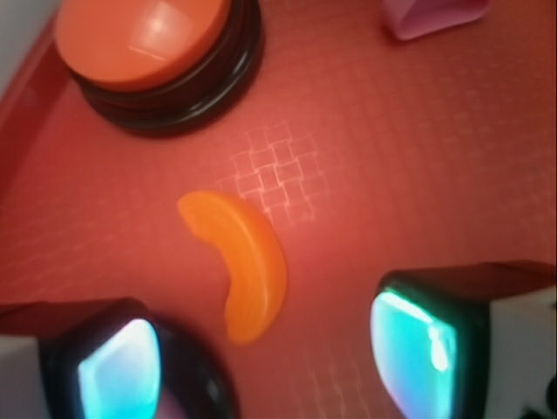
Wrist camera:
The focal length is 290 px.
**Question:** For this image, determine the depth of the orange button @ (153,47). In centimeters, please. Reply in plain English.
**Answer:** Along the camera's viewing axis, the orange button @ (153,47) is 9.5 centimeters out.

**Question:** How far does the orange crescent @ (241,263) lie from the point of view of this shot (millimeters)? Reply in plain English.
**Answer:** Seen from the camera, the orange crescent @ (241,263) lies at a depth of 109 millimeters.

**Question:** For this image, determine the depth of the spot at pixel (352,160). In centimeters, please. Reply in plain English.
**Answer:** The range from the camera to the spot at pixel (352,160) is 11.9 centimeters.

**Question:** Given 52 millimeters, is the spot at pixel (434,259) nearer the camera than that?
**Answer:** No.

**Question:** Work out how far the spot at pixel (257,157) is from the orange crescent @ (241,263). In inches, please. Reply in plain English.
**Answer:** The 3D distance between the spot at pixel (257,157) and the orange crescent @ (241,263) comes to 1.8 inches.

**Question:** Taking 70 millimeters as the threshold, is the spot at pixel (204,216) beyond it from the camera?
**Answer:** Yes.

